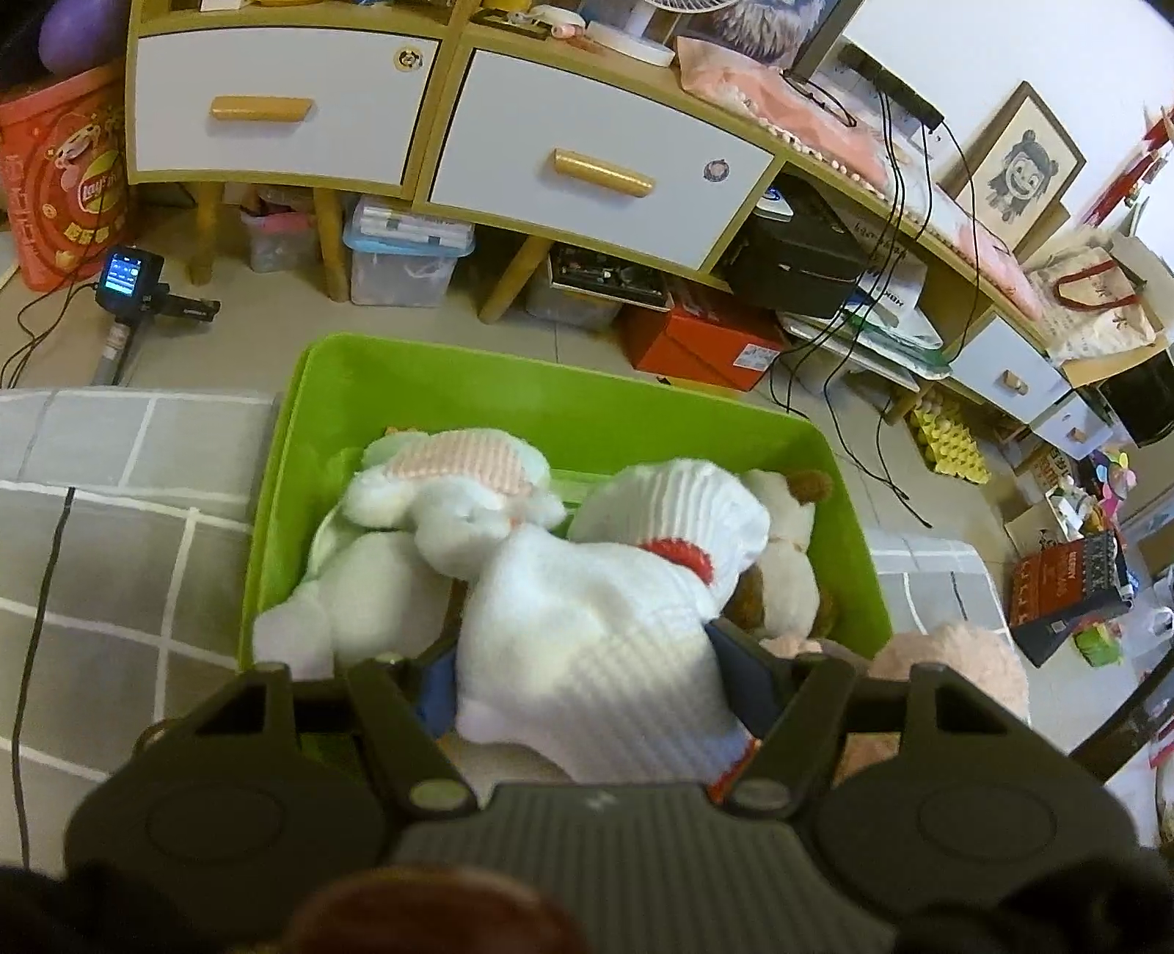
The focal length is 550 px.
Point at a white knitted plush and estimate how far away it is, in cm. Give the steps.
Pixel: (588, 632)
Edges: (460, 635), (722, 688)
Size in the image = sqrt((722 - 460)**2 + (688 - 635)**2) = 267 px
True size ~ 6.2 cm
Distance from the camera = focal length * true size / size in the image = 550 * 6.2 / 267 = 12.8 cm
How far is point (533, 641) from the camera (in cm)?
12.1
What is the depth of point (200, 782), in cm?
5.0
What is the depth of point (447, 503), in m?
0.17
